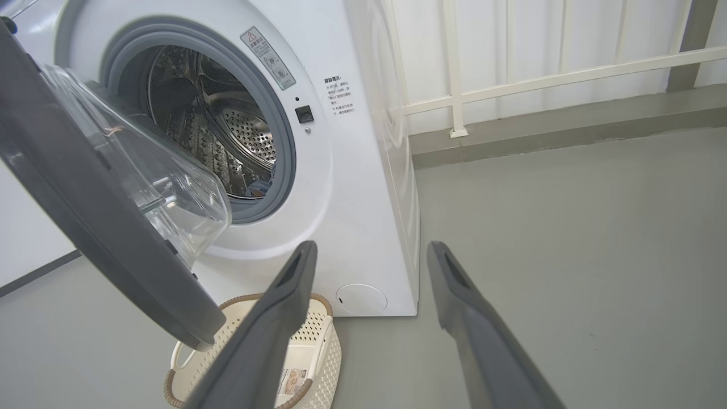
**Question:** How much farther away does the point at (258, 166) sit than the point at (635, 343)?
**Answer:** approx. 13.5 inches

**Question:** checking depth order, the point at (393, 356) or the point at (553, 70) nearer the camera?
**Answer:** the point at (393, 356)

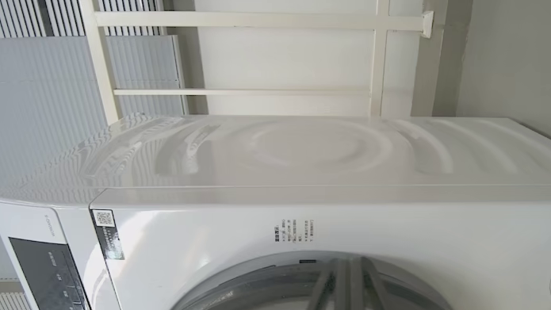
**Question:** How much farther away does the point at (2, 67) sit than the point at (461, 48)?
**Answer:** approx. 9.3 inches

**Question:** checking depth order, the point at (39, 70) or the point at (549, 18) nearer the camera?
**Answer:** the point at (549, 18)

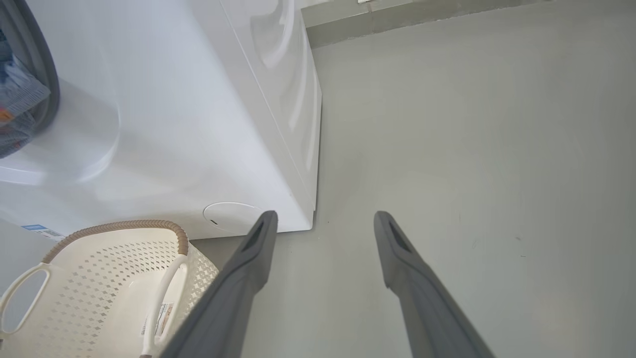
**Question:** How much farther away does the point at (411, 72) sit than the point at (493, 209)?
**Answer:** approx. 10.1 inches

**Question:** checking depth order, the point at (299, 147) or the point at (329, 190) nearer the camera?
**Answer:** the point at (299, 147)

